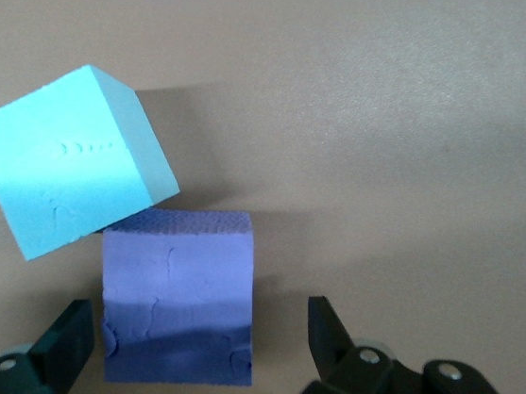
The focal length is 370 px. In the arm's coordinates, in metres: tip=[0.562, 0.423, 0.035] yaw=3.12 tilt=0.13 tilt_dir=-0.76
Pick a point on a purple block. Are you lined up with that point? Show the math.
Purple block: pixel (178, 295)
Going straight down, the gripper lands at: (201, 302)
Error right in the picture ≈ -0.005 m
Error up in the picture ≈ 0.011 m
Picture right, in the arm's axes = (cos(yaw), sin(yaw)) = (cos(3.12), sin(3.12)) = (-1.000, 0.022)
Picture up, in the arm's axes = (-sin(yaw), cos(yaw)) = (-0.022, -1.000)
Move = error right × picture right + error up × picture up = -0.005 × (-1.000, 0.022) + 0.011 × (-0.022, -1.000) = (0.005, -0.011) m
Target = tip + move = (0.562, 0.423) + (0.005, -0.011) = (0.567, 0.412) m
Length of the move = √(0.005² + (-0.011)²) = 0.012 m
Lined up (within 0.02 m)? 0.012 < 0.02, so yes
